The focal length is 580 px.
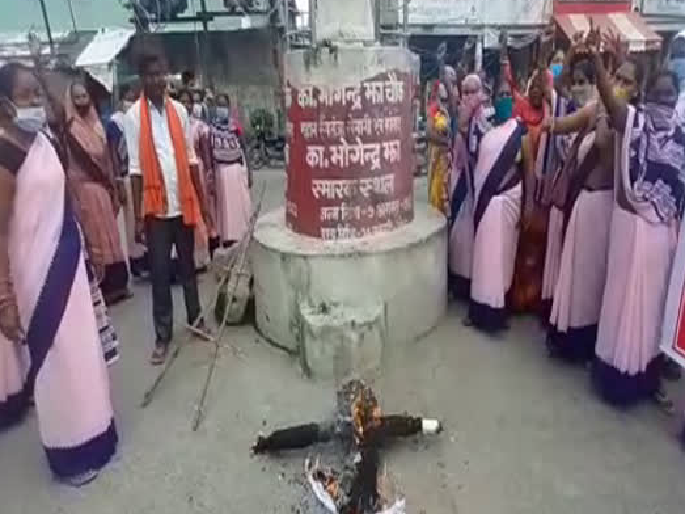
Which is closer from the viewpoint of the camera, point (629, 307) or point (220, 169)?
point (629, 307)

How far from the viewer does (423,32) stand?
53.6 ft

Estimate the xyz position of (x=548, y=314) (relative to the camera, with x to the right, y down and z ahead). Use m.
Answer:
(1.48, 0.41, 4.10)

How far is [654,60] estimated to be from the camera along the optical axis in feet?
10.6

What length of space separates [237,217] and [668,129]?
466 centimetres

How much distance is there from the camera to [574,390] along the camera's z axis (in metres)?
3.39

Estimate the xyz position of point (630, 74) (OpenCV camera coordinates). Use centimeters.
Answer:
(153, -96, 306)

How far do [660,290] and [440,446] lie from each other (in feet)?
4.56

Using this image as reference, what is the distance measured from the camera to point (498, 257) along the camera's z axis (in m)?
4.05

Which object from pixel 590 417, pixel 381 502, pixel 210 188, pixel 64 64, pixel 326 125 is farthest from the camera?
pixel 64 64

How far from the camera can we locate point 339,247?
391 cm

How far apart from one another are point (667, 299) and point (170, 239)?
9.84 feet

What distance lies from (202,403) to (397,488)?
1.33 meters

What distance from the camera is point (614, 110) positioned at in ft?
9.29

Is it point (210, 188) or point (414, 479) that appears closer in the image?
point (414, 479)

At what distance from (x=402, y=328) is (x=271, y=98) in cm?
1341

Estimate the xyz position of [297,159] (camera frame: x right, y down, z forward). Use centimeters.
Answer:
(-31, -67, 406)

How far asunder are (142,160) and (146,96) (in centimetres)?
40

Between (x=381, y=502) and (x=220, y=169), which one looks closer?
(x=381, y=502)

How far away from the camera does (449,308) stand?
15.3 feet

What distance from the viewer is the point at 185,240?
3.99 metres

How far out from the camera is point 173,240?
13.0 feet

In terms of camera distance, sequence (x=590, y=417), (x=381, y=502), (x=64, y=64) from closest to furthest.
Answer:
(x=381, y=502)
(x=590, y=417)
(x=64, y=64)
